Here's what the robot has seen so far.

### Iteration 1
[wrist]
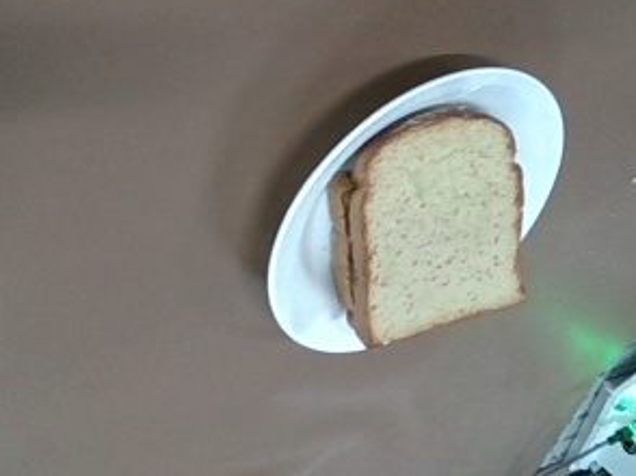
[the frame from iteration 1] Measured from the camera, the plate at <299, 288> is 54.0 cm away.
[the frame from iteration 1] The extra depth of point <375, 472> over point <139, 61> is 44.4 cm.

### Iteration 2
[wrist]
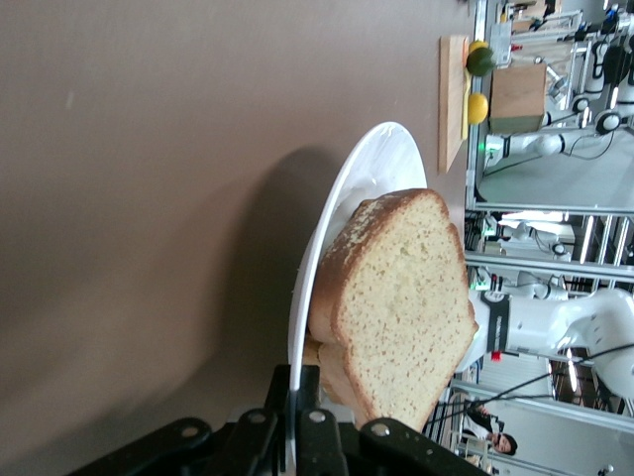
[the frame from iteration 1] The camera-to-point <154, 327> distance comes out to 51.9 cm.
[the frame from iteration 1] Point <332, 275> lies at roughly 56.6 cm from the camera.
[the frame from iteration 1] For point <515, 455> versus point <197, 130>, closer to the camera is point <197, 130>.
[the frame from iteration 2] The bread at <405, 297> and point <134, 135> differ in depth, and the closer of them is point <134, 135>.
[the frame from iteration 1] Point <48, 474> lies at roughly 55.6 cm from the camera.
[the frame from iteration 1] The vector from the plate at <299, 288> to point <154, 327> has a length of 9.5 cm.
